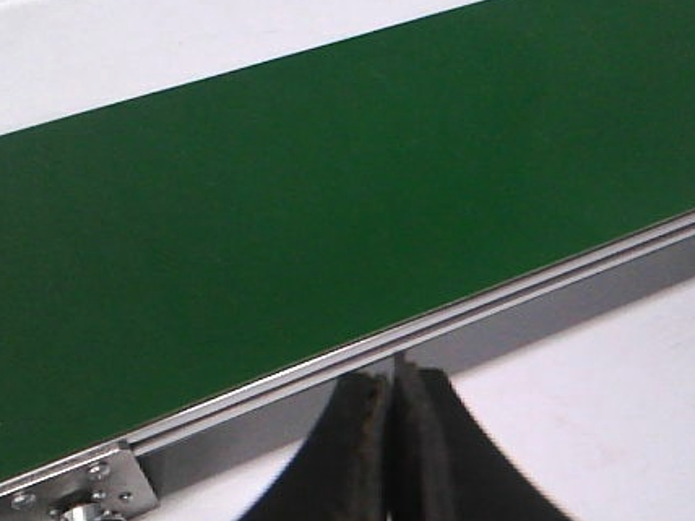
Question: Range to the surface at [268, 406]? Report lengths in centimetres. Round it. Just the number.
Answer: 31

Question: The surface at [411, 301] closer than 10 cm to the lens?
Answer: no

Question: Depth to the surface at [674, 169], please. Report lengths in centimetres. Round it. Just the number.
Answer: 34

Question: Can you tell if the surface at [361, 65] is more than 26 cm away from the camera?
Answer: yes

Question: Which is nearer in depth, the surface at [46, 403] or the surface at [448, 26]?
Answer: surface at [46, 403]

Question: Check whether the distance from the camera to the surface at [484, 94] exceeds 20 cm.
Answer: yes

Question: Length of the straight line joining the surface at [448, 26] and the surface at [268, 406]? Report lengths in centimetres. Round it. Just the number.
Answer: 20

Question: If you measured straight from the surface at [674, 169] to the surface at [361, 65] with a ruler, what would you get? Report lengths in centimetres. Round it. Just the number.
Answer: 15

